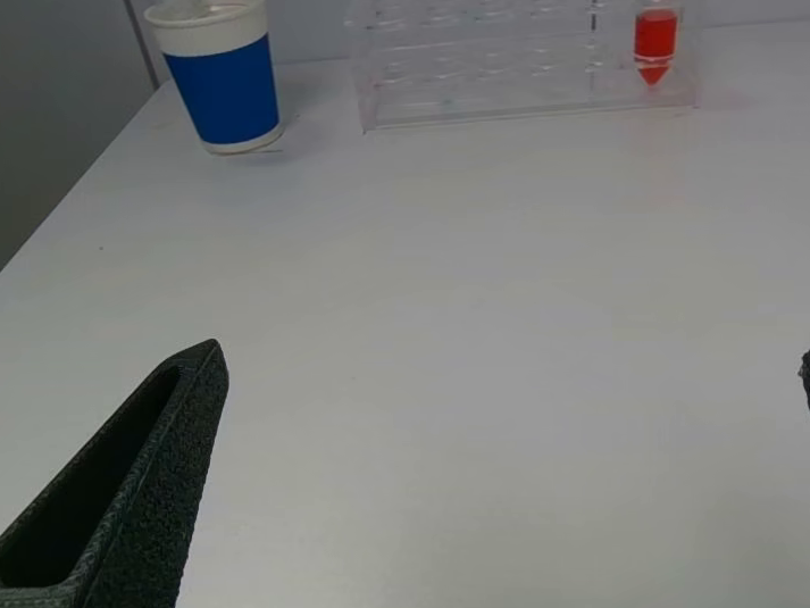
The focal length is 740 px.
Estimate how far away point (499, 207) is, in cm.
43.8
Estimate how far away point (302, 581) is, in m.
0.251
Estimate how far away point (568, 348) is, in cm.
33.3
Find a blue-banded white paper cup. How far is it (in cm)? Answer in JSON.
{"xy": [217, 43], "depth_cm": 47.5}
